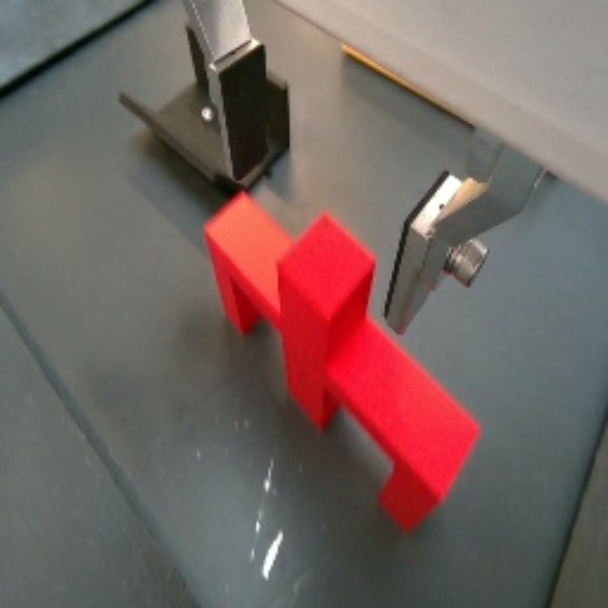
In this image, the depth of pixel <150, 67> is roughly forty centimetres.
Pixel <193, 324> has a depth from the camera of twenty-six centimetres.
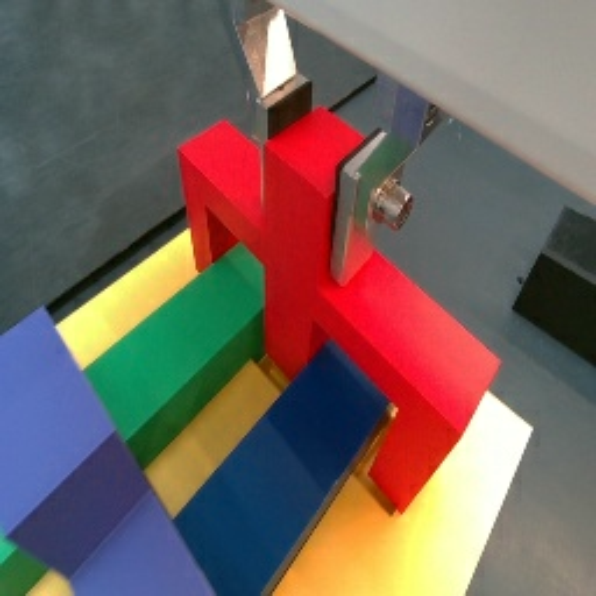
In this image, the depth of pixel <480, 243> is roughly thirty-five centimetres.
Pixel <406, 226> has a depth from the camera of thirty-six centimetres.
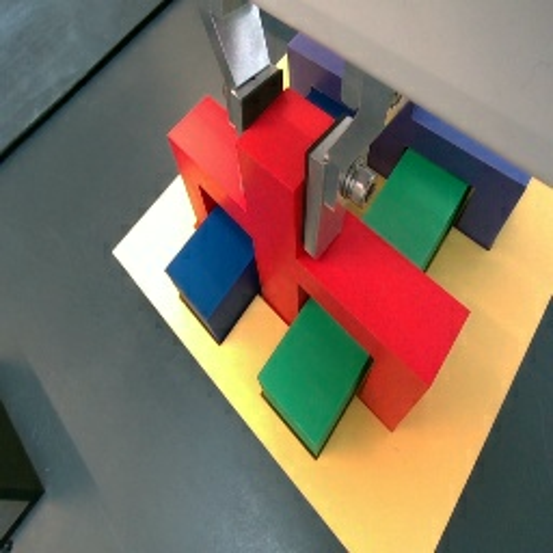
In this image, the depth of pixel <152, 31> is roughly forty-two centimetres.
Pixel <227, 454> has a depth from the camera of twenty-three centimetres.
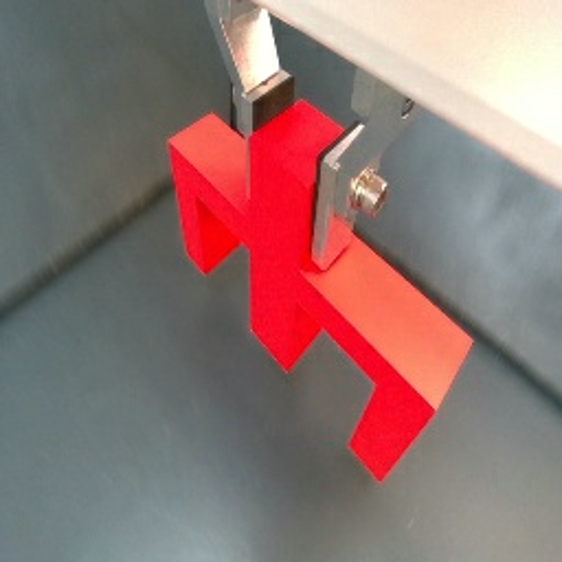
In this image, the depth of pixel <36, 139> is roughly twenty-four centimetres.
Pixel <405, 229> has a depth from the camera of twenty-seven centimetres.
